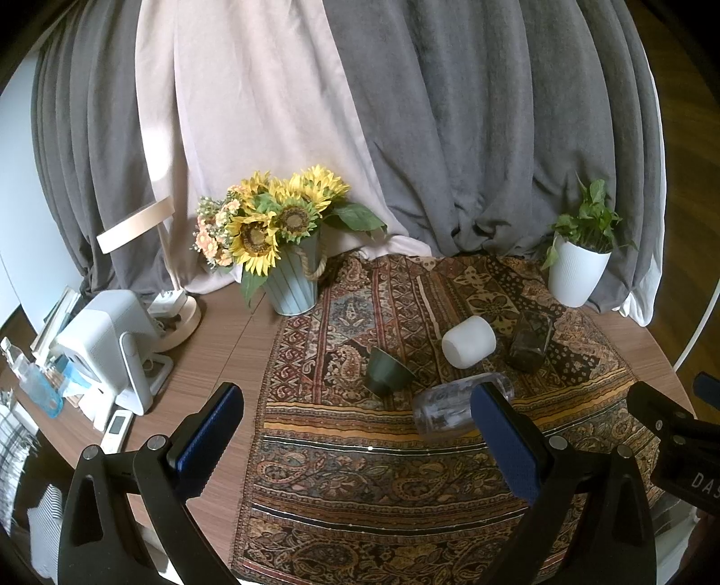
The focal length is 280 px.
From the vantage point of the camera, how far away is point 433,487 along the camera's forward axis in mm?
262

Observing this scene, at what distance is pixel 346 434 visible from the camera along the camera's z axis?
0.333m

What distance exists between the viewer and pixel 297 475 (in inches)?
11.33

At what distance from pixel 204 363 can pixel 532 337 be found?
1.852 feet

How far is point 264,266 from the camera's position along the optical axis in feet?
1.269

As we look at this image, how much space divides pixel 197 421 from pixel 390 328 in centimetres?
43.1

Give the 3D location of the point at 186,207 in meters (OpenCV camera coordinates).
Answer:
(-0.437, -0.250, 0.582)

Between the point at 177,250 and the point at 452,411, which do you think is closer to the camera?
the point at 452,411

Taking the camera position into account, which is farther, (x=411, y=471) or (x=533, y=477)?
(x=411, y=471)

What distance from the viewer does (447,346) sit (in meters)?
0.394

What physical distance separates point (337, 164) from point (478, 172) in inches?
11.15

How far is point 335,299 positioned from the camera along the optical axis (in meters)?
0.576

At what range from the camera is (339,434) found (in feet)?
1.095

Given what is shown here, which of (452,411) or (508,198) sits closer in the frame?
(452,411)

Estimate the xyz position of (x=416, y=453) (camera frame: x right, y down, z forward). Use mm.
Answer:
(73, 184, 302)

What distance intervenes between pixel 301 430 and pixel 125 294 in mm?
360

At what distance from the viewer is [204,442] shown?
72 mm
